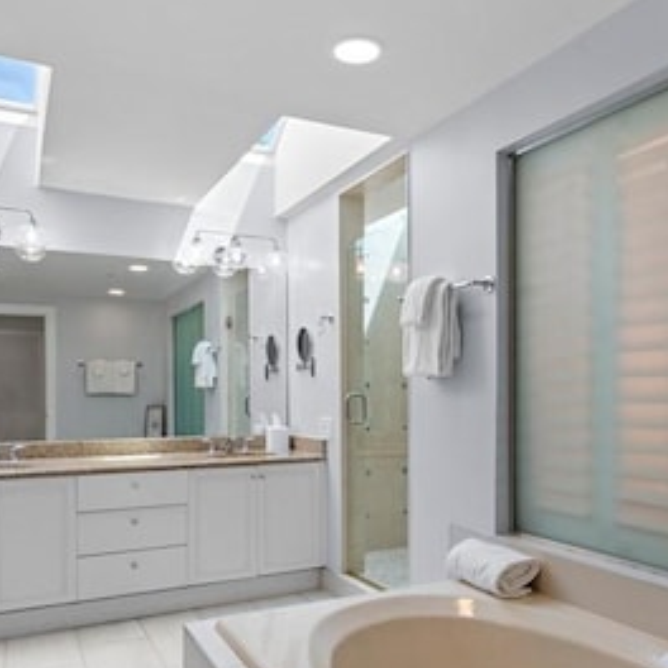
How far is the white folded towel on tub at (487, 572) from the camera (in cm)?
222.5
